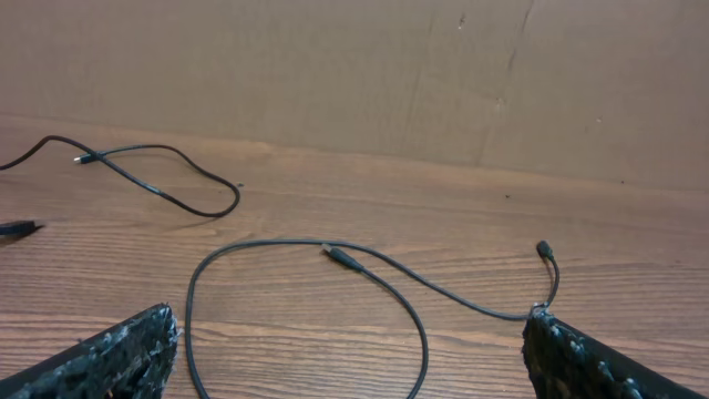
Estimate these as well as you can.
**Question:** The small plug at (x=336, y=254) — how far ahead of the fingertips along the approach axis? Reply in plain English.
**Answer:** The small plug at (x=336, y=254) is 23.9 cm ahead.

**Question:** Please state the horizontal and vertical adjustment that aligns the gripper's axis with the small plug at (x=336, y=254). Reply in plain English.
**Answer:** Go 2.0 cm to the left and 14.2 cm down.

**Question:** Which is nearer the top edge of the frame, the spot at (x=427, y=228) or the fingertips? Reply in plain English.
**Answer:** The spot at (x=427, y=228) is nearer the top of the frame than the fingertips.

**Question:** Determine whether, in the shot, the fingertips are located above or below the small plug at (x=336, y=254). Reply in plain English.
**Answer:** The fingertips appear below the small plug at (x=336, y=254) in the shot.

